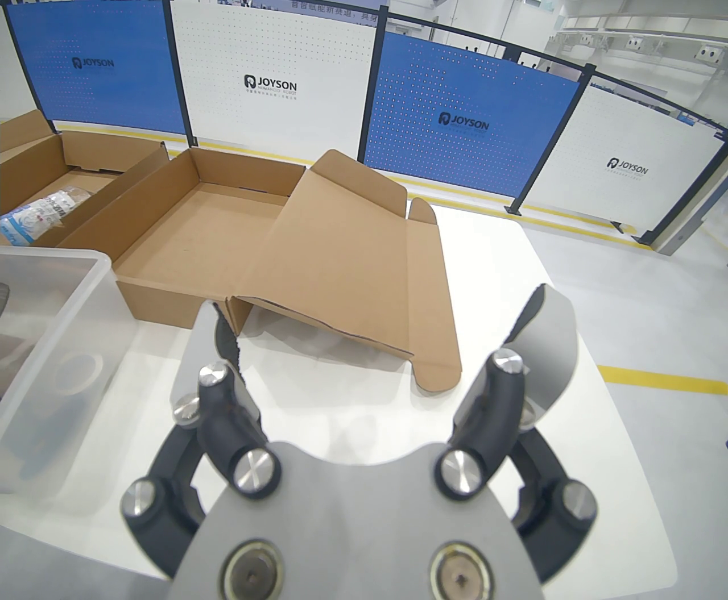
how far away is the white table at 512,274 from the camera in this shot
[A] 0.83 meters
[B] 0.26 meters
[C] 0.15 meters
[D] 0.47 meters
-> D
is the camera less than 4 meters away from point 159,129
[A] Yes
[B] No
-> A
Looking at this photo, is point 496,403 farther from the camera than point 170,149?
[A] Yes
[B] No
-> B
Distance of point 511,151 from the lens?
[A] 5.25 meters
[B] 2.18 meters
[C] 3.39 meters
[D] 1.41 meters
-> B
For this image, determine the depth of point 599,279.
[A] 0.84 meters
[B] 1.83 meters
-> B
